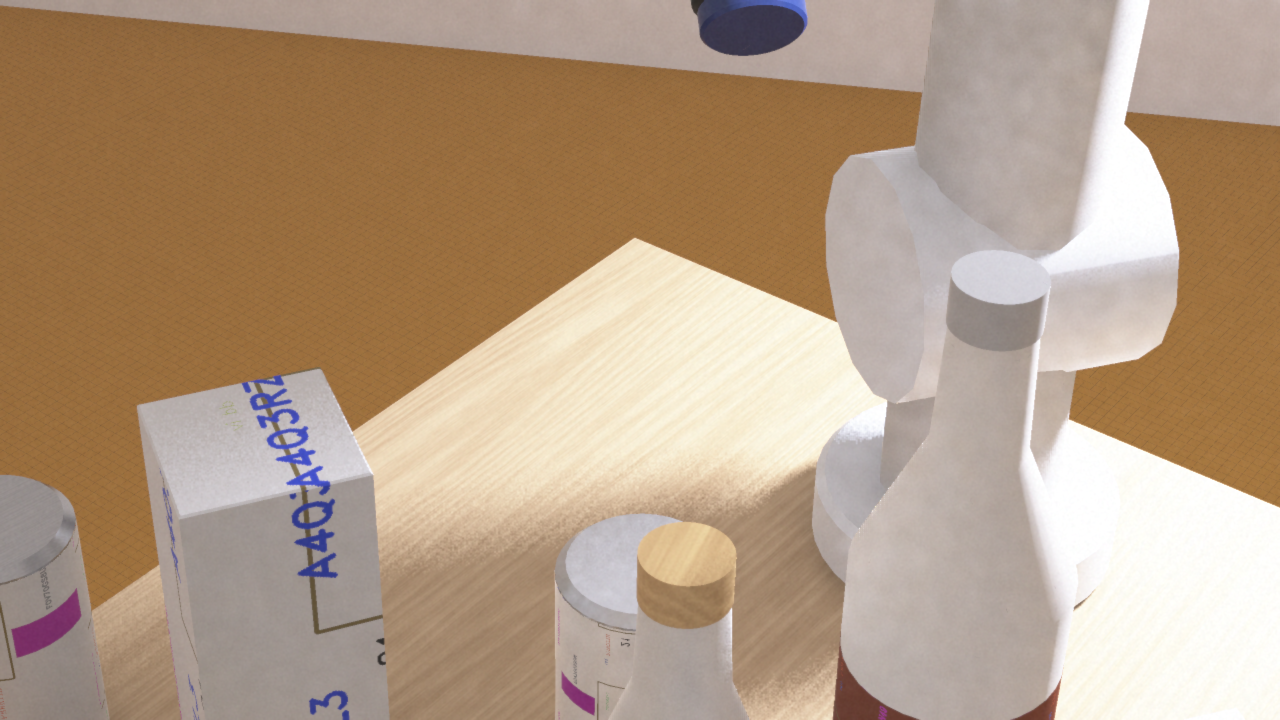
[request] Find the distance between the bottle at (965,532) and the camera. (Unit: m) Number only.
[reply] 0.698
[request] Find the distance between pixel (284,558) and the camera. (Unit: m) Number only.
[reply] 0.757
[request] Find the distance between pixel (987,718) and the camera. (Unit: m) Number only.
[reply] 0.725
